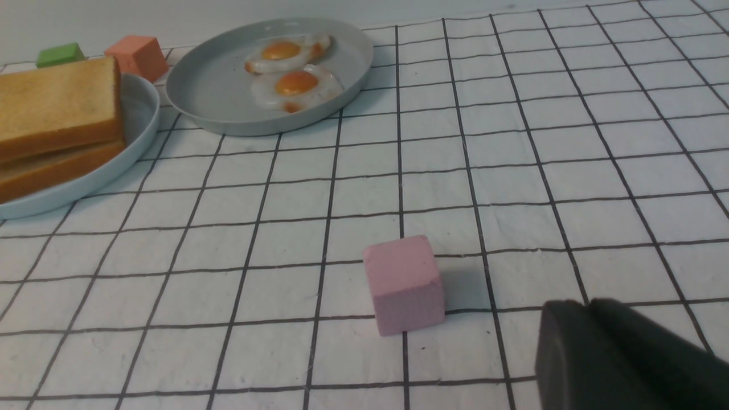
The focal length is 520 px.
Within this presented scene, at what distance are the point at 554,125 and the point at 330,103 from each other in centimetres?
17.2

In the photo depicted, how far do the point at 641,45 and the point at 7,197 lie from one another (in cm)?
51.6

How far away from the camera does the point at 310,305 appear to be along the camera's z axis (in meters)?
0.286

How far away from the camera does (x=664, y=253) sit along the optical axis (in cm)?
28.2

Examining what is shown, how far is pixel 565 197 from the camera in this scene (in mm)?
323

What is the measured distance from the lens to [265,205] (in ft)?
1.162

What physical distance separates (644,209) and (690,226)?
0.026 m

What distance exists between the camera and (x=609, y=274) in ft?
0.907

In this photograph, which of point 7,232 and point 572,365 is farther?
point 7,232

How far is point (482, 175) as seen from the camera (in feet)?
1.141

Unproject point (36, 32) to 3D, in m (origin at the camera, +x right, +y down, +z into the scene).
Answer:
(-0.367, -0.197, 0.559)

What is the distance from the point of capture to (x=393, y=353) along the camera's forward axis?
10.14 inches

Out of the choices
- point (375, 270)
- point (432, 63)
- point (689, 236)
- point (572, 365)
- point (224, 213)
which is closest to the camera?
point (572, 365)

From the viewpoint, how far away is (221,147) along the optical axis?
41.4cm

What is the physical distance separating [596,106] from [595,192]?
0.323 feet

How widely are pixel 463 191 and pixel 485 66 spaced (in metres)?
0.166

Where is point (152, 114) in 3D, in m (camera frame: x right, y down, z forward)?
(-0.189, -0.085, 0.442)

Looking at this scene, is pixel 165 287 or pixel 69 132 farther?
pixel 69 132

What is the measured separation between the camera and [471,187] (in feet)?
1.117

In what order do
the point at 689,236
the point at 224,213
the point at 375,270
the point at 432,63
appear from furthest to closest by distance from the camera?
the point at 432,63 → the point at 224,213 → the point at 689,236 → the point at 375,270

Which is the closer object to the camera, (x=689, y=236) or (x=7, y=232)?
(x=689, y=236)

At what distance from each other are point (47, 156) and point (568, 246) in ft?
1.197

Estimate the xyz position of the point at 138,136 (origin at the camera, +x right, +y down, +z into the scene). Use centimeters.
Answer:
(-19.6, -6.5, 43.0)
